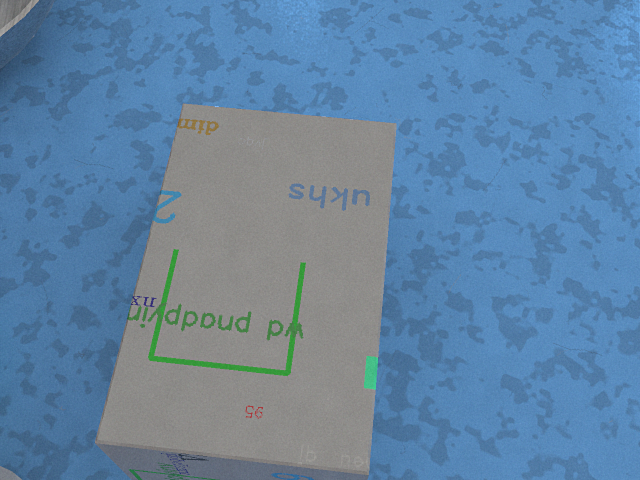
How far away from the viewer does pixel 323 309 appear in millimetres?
240

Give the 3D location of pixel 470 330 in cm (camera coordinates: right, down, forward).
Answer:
(6.1, 3.7, 30.5)

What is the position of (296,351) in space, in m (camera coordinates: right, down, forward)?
(-0.007, 0.035, 0.233)

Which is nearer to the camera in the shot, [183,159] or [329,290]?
[329,290]

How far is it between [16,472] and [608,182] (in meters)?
0.275

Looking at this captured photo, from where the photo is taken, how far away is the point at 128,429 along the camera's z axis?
22.0 centimetres

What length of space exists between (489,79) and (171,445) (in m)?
0.242

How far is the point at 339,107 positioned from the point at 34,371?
18.1 centimetres

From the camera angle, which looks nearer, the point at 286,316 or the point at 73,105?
the point at 286,316

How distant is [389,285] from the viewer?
0.315 meters

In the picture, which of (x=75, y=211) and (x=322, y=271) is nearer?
(x=322, y=271)

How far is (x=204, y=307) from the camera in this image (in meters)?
0.240

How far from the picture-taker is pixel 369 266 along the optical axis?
0.247 metres

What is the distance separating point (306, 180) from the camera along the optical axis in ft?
0.866

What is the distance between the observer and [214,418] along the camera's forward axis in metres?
0.222

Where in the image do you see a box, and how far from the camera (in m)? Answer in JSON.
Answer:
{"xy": [257, 303], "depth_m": 0.240}

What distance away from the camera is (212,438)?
219 millimetres
